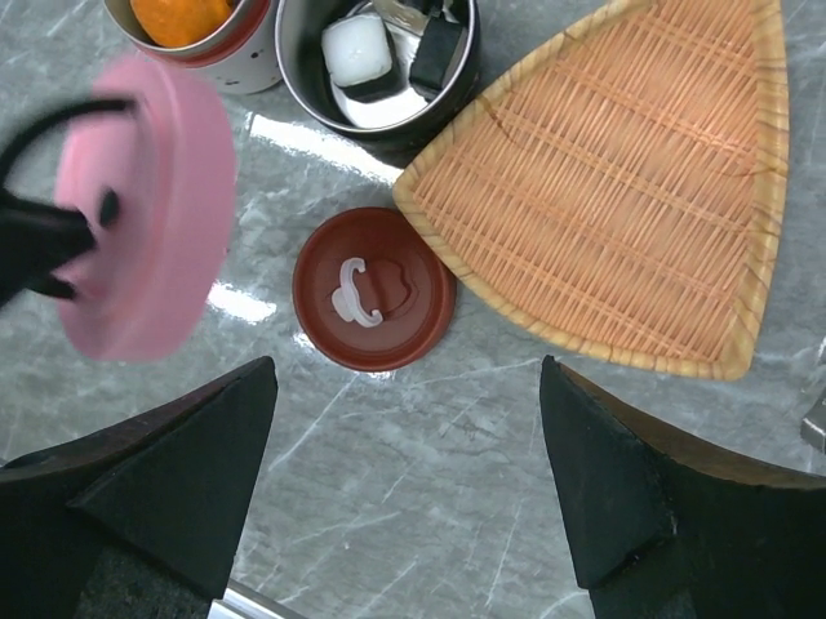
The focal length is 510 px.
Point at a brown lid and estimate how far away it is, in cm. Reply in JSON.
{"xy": [405, 286], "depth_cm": 34.4}
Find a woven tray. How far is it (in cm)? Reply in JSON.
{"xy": [600, 196], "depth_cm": 32.3}
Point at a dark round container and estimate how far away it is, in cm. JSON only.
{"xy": [311, 93], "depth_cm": 32.2}
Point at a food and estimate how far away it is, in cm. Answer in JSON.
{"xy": [173, 22], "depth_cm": 28.3}
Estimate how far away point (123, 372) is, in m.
0.417
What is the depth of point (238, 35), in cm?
29.5
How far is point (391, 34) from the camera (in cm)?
34.0
